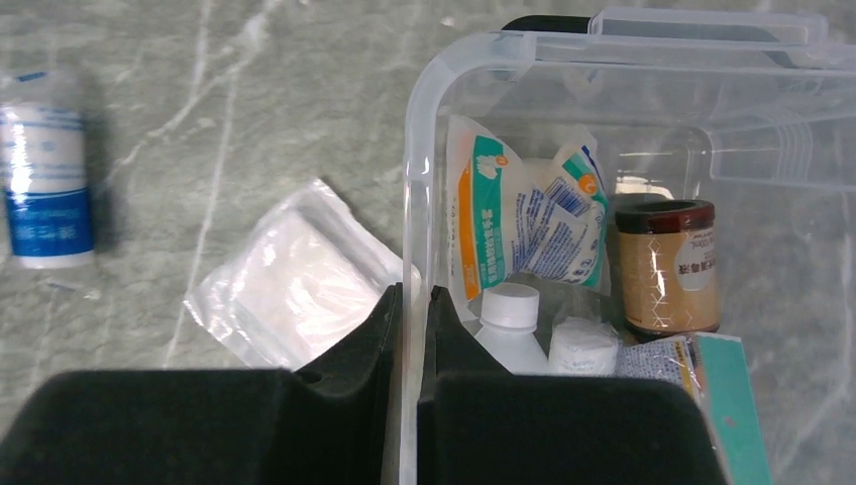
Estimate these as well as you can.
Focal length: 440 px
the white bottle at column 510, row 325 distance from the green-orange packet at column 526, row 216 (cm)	4.8
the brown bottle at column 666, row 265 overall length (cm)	6.4
